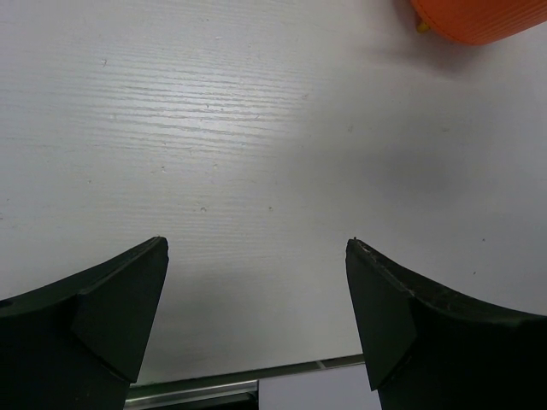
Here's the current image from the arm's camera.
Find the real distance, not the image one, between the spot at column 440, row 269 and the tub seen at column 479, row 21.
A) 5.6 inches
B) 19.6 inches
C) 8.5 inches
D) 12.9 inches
C
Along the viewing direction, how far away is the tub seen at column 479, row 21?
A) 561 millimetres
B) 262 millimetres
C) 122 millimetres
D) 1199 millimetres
B
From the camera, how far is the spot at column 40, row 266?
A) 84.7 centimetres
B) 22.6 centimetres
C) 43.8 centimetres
B
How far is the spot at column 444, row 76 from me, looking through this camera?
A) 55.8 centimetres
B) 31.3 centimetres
B
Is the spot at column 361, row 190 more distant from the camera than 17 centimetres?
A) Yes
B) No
A
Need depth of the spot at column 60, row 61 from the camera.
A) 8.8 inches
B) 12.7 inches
A
